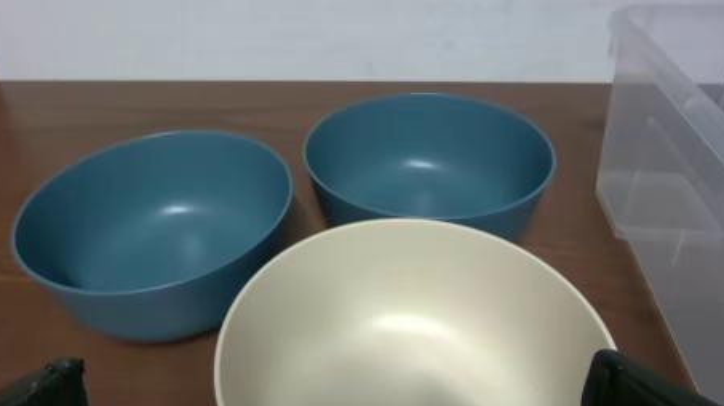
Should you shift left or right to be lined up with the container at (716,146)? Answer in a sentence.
Aligning the TCP with the container at (716,146) requires a shift to the right.
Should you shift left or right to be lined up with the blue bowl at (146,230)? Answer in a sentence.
Aligning the TCP with the blue bowl at (146,230) requires a shift to the left.
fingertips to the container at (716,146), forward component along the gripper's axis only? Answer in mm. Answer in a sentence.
Along the gripper's pointing direction, the container at (716,146) lies ahead of the fingertips by 131 millimeters.
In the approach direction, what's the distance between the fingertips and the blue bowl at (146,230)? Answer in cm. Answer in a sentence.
The gripper's remaining advance to be level with the blue bowl at (146,230) is 27 centimeters.
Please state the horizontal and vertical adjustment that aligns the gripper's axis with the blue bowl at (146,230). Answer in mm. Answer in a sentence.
The gripper should go 135 millimeters to the left and 124 millimeters down.
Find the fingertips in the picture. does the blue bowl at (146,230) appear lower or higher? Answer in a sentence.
The blue bowl at (146,230) is higher in the picture.
